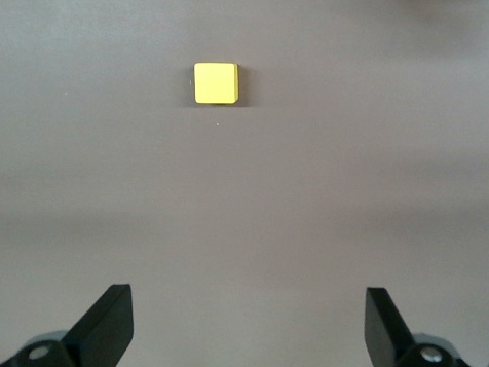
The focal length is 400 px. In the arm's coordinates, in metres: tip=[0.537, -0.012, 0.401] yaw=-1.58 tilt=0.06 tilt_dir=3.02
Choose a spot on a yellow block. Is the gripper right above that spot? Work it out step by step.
Yellow block: at (216, 78)
Where the gripper would land: (270, 144)
Offset right in the image ≈ -0.065 m
Offset up in the image ≈ 0.091 m
Image right, in the arm's axes = (cos(yaw), sin(yaw)) = (cos(-1.58), sin(-1.58)) = (-0.009, -1.000)
Image up, in the arm's axes = (-sin(yaw), cos(yaw)) = (1.000, -0.009)
Move = offset right × image right + offset up × image up = -0.065 × (-0.009, -1.000) + 0.091 × (1.000, -0.009) = (0.092, 0.064) m
Goal = tip + move = (0.537, -0.012) + (0.092, 0.064) = (0.629, 0.052) m
Distance to move = √(0.092² + 0.064²) = 0.112 m
Lined up (within 0.02 m)? 0.112 ≥ 0.02, so no
